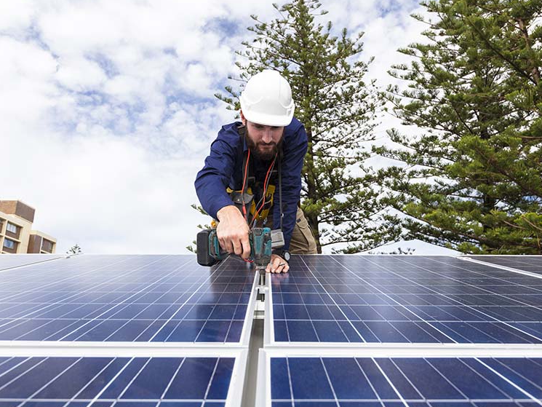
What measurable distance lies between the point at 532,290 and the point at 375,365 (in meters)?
1.67

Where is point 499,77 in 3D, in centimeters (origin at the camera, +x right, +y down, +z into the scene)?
(788, -435, 1272)

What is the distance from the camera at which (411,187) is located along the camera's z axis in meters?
12.7

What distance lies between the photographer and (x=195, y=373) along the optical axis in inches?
44.1

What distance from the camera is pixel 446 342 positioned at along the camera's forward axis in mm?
1386

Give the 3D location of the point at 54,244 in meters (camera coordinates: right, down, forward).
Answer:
(-38.01, 7.13, 63.93)

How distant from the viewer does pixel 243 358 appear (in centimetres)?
119

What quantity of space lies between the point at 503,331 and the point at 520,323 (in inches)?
6.9

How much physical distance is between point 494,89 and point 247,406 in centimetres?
1355

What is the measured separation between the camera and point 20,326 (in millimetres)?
1528

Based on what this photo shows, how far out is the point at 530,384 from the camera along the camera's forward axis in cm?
112

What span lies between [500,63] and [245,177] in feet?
37.2

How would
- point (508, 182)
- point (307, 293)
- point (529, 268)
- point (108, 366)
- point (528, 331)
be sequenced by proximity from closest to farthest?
point (108, 366), point (528, 331), point (307, 293), point (529, 268), point (508, 182)

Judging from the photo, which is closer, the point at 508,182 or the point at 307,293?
the point at 307,293

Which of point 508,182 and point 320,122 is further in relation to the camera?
point 320,122

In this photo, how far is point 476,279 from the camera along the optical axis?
2588 mm

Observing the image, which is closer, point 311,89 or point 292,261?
point 292,261

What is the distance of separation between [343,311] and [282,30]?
48.6ft

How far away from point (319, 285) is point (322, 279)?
193 mm

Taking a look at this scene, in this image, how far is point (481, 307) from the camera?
6.15 feet

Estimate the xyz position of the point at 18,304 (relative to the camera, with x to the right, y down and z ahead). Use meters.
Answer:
(-1.29, 0.52, 1.86)

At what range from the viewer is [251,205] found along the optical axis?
348 centimetres

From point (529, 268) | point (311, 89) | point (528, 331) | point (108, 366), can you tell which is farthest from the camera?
point (311, 89)
